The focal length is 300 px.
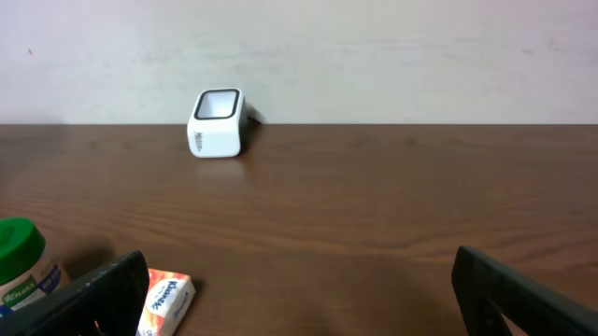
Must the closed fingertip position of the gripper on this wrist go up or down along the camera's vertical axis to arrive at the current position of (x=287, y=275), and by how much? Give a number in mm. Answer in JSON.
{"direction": "down", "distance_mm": 73}

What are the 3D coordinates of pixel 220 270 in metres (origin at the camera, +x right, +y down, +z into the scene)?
(-0.078, 0.106, 0.311)

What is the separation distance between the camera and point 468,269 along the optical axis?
0.286 ft

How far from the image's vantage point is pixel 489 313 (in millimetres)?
82

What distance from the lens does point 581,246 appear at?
1.003ft

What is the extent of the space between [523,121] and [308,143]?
0.401 meters

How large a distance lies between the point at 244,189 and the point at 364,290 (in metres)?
0.220

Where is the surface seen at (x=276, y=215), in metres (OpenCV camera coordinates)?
(-0.025, 0.060, 0.380)

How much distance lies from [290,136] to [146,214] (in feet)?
0.920

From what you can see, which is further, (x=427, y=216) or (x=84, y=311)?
(x=427, y=216)

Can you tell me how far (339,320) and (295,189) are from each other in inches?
7.87

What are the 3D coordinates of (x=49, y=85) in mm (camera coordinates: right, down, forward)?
(-541, -178, 657)

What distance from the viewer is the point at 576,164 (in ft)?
1.415

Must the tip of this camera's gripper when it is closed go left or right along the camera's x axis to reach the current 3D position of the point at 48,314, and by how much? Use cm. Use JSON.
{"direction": "left", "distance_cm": 5.1}

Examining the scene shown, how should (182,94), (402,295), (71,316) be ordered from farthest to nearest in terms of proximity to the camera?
(182,94)
(402,295)
(71,316)

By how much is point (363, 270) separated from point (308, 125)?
362mm

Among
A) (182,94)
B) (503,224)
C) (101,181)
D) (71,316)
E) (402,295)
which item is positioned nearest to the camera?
(71,316)

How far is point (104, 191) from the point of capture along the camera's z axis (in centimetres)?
44.8

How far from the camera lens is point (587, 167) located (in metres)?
0.425

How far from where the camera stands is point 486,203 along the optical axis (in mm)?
372

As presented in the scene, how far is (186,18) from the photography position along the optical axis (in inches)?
21.26

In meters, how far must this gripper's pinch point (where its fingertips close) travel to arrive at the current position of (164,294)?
0.199

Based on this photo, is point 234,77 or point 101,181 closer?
point 101,181

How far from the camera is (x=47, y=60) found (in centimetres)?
62.7

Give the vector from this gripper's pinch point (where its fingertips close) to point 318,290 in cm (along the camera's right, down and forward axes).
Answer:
(2.1, 8.1, 18.8)

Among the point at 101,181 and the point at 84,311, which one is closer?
the point at 84,311

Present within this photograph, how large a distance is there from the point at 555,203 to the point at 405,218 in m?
0.185
